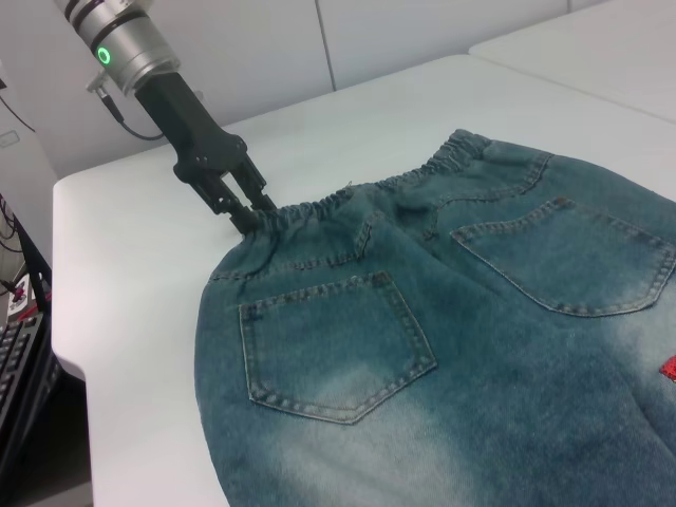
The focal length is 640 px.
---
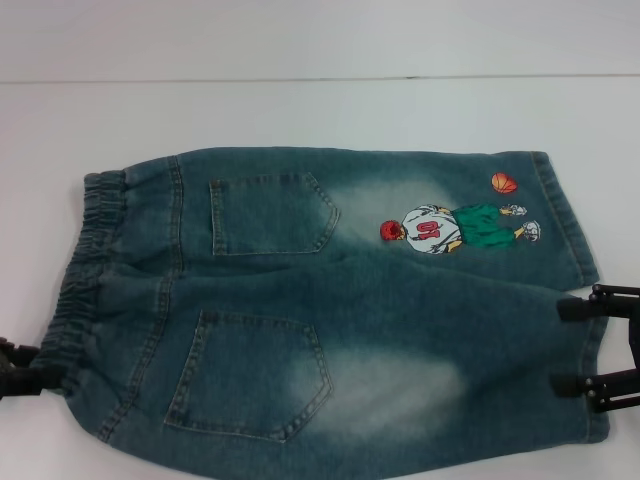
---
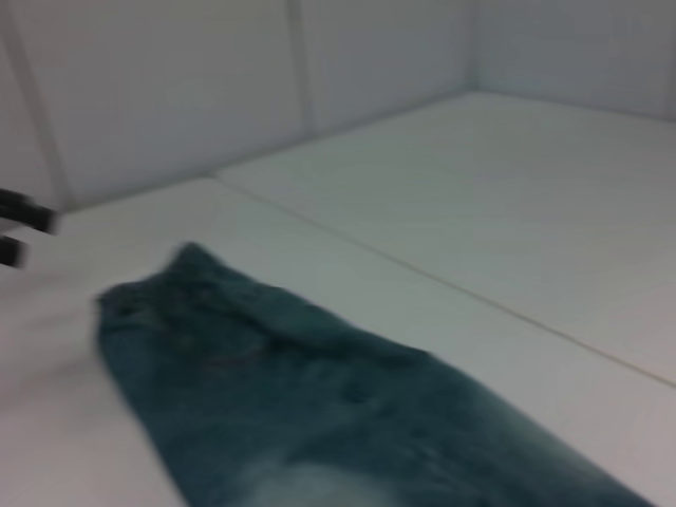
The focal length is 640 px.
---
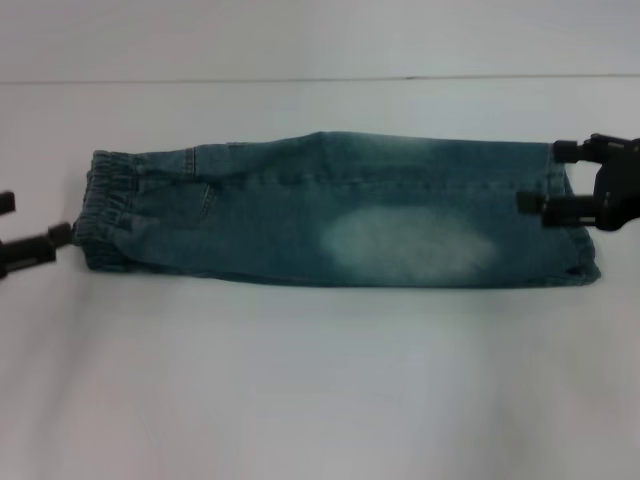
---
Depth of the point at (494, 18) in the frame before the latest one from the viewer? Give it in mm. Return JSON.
{"result_mm": 1165}

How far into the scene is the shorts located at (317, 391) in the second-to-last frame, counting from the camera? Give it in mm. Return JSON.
{"result_mm": 456}

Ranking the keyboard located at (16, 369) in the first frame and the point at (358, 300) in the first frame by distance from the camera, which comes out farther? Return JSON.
{"result": "keyboard located at (16, 369) in the first frame"}

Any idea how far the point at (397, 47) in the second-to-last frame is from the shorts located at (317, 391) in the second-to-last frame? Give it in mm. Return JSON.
{"result_mm": 779}

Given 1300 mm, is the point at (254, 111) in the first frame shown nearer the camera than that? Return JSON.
{"result": true}

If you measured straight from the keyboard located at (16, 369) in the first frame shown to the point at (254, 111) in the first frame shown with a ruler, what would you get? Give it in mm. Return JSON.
{"result_mm": 456}

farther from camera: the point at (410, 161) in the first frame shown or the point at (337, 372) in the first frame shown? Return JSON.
{"result": "point at (410, 161) in the first frame shown"}

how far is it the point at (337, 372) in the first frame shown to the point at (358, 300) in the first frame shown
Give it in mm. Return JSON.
{"result_mm": 74}

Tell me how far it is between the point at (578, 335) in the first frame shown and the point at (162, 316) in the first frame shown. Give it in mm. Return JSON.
{"result_mm": 313}

